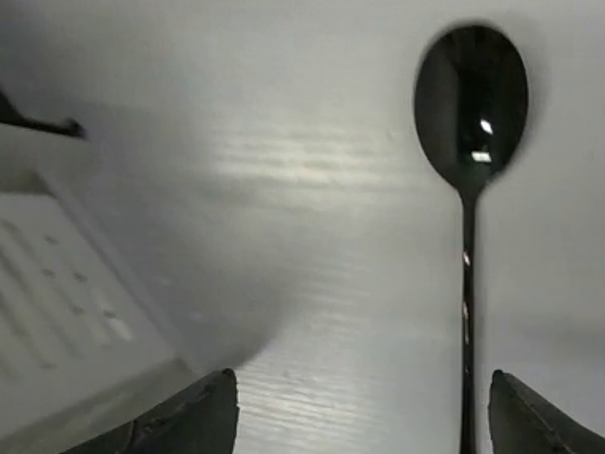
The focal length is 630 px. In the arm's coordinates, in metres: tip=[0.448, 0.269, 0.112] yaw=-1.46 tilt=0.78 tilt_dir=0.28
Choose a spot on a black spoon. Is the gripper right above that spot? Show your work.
Black spoon: pixel (470, 105)
Spot straight below the gripper: (412, 332)
Error right in the image: about 0.023 m
Error up in the image: about 0.078 m
Image right, in the arm's axes = (cos(yaw), sin(yaw)) = (cos(-1.46), sin(-1.46)) = (0.111, -0.994)
Image up, in the arm's axes = (-sin(yaw), cos(yaw)) = (0.994, 0.111)
Move = error right * image right + error up * image up = 0.023 * (0.111, -0.994) + 0.078 * (0.994, 0.111) = (0.080, -0.014) m
New position = tip + move = (0.448, 0.269) + (0.080, -0.014) = (0.528, 0.255) m
Distance to move = sqrt(0.080^2 + (-0.014)^2) = 0.081 m
Lined up (within 0.02 m)? 0.081 >= 0.02, so no
